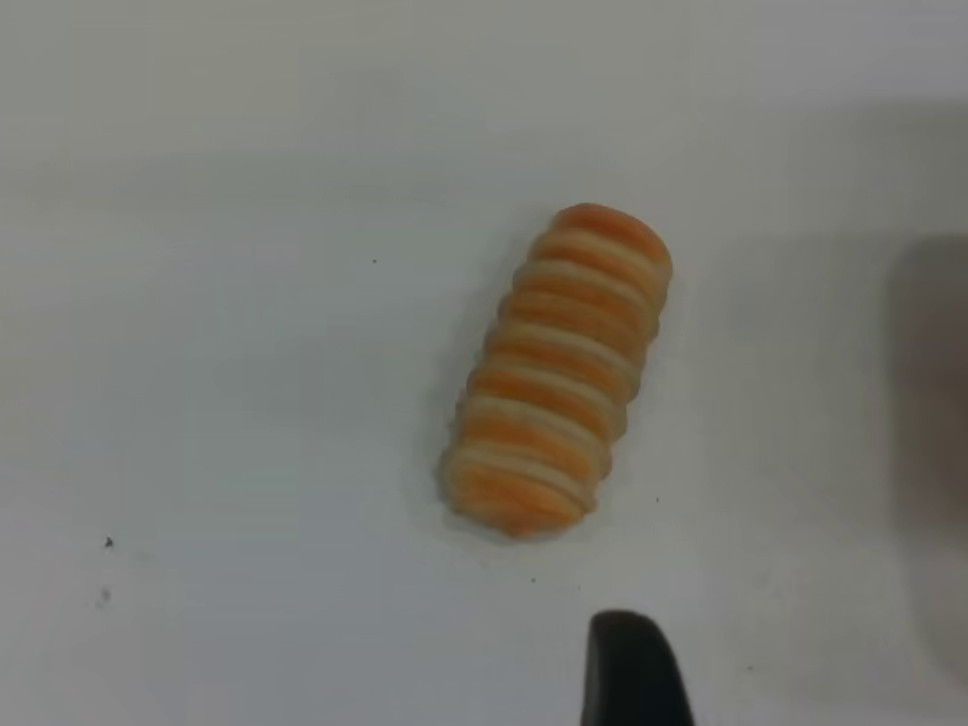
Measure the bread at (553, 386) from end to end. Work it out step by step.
Physical size: about 12.7 cm
Opposite edges: (498, 528), (621, 213)
Size in the image = sqrt((621 - 498)^2 + (528 - 213)^2) = 338 px
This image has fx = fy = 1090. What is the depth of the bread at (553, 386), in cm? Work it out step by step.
Depth = focal length * physical size / size in the image = 1090 * 12.7 / 338 = 41.0 cm
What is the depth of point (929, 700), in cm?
38.7
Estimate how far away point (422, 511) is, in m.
0.410
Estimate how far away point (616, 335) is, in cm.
39.0
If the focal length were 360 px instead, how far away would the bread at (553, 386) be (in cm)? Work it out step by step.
Depth = focal length * physical size / size in the image = 360 * 12.7 / 338 = 13.5 cm
